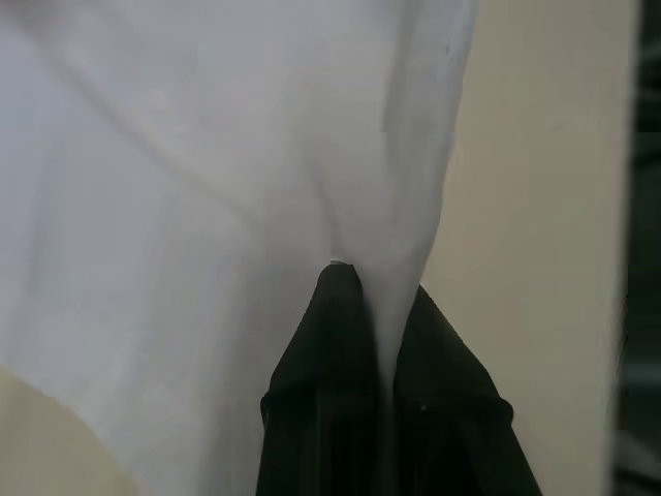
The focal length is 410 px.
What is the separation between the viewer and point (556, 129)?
153 mm

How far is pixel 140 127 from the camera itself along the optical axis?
145mm

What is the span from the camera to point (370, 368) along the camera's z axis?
6.2cm

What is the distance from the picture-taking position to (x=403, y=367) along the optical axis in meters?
0.062

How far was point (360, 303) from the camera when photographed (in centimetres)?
7.1

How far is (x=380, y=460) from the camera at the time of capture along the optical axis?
64 millimetres

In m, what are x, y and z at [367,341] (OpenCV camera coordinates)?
(0.006, 0.015, 0.065)

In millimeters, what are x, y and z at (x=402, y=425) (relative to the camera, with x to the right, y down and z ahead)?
(11, 26, 61)

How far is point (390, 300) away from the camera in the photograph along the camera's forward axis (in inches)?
3.00

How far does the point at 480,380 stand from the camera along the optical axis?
60 millimetres

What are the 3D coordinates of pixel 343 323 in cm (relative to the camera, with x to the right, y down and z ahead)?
(0.2, 1.2, 6.6)

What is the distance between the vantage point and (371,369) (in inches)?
2.46
